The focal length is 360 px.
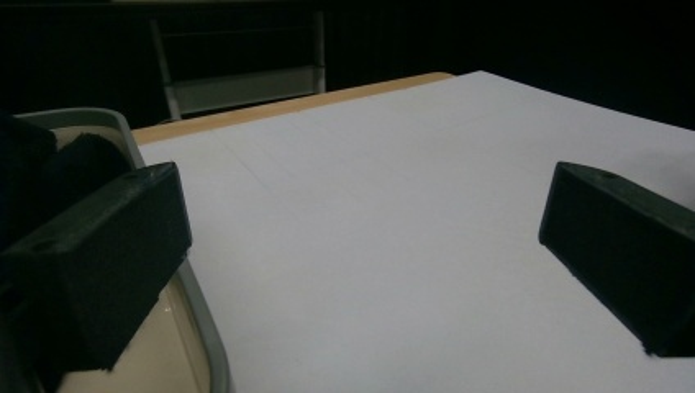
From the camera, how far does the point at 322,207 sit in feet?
1.000

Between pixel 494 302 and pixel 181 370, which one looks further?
pixel 494 302

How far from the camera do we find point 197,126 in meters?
0.476

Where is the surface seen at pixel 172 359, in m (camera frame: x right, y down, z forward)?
(-0.089, 0.084, 0.181)

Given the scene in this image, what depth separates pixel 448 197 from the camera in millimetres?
323

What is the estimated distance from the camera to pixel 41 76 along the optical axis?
4.365ft

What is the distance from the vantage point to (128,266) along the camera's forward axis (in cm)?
6.3

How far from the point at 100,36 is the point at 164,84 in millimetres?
271

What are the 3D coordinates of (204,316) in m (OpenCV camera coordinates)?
(-0.042, 0.036, 0.106)

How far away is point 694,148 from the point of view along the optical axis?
1.450 ft

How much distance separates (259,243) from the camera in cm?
26.3

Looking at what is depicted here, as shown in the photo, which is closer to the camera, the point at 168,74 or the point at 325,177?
the point at 325,177

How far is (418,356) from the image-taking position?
7.56 inches

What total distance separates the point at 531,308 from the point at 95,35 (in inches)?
62.69

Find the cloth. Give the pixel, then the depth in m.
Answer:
(56, 164), 0.198 m

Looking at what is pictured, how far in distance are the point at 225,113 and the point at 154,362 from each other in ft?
1.345

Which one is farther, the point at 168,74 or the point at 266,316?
the point at 168,74

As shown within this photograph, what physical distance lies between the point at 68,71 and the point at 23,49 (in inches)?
5.65
